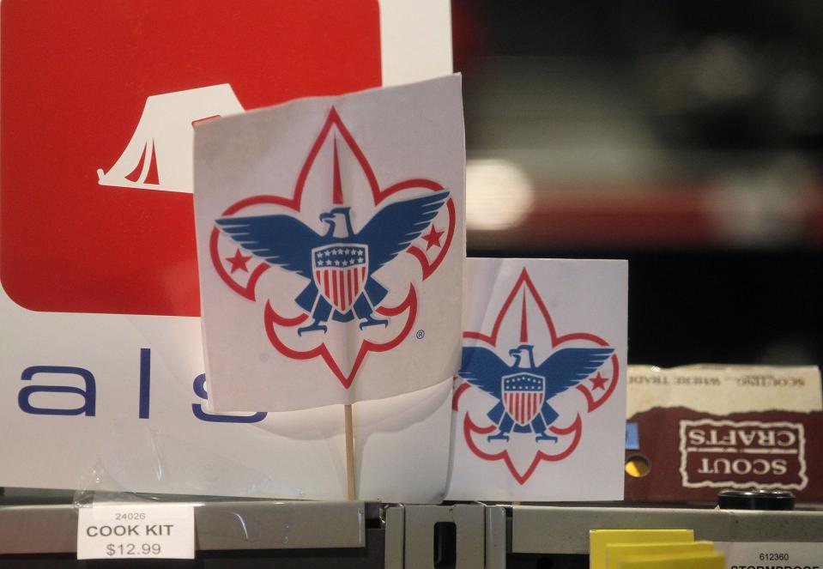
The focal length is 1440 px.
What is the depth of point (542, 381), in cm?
83.2
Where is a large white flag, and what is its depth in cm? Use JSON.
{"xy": [333, 248], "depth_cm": 77.4}
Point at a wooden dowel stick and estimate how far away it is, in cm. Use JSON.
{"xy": [350, 453], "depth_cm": 80.0}
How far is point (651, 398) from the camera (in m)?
0.93
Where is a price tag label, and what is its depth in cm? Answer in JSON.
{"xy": [136, 531], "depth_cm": 75.8}
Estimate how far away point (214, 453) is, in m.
0.81
